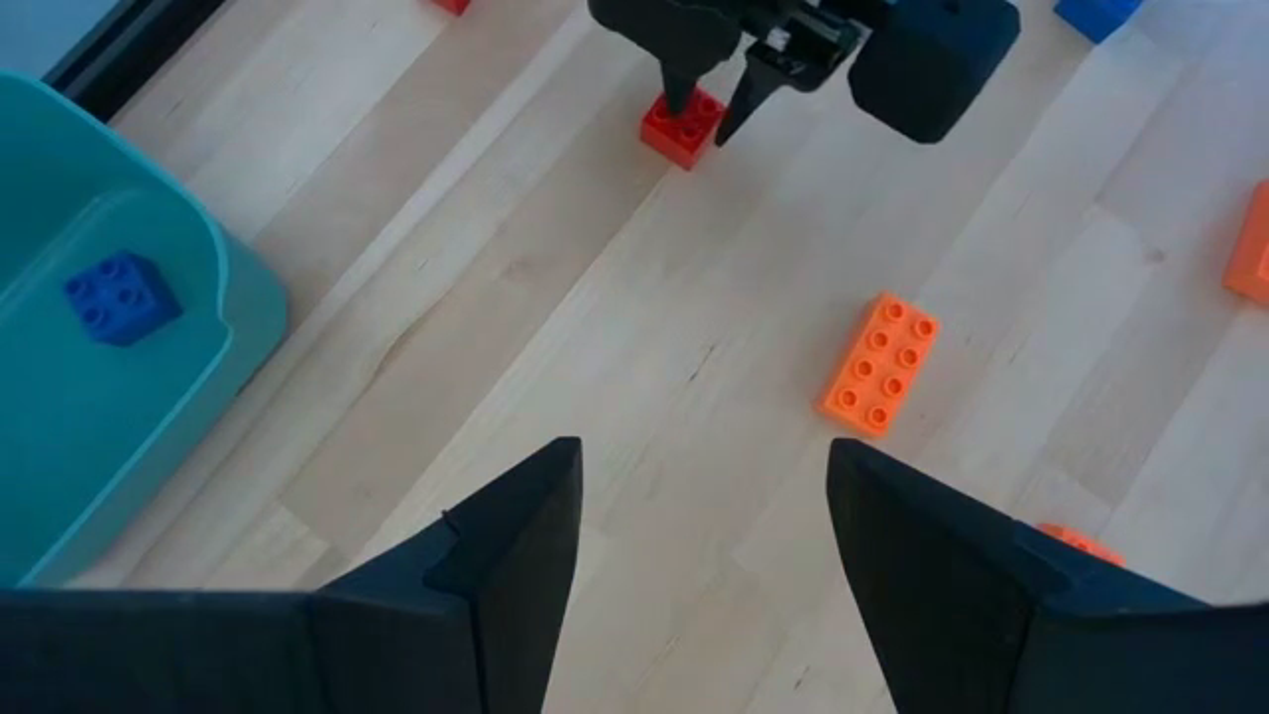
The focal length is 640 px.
Prompt: To push the red square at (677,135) closer to the blue block at (125,306), which way in the camera image should the gripper shove it, right or left?
Response: Left.

Prompt: Measuring distance in pixels from the image's bottom edge, which of the red square or the blue block at (125,306) is closer?
Response: The blue block.

Prompt: Suppose the wrist-camera picture is spun 180 degrees. Of the red square or the orange block at (865,393), which ends up closer to the image's top?
Response: The orange block.

Prompt: Moving sideways, through which edge could the blue block at (125,306) leave the frame only after the longer trip: right or left?
Response: Right.

Prompt: Would a gripper entering from the right border of the photo reach the orange block at (865,393) sooner than one entering from the left border?
Response: Yes.

Prompt: Should someone behind the camera, looking the same way, grab the orange block at (865,393) with their left or right hand to avoid reaching across their body?
Response: Right.

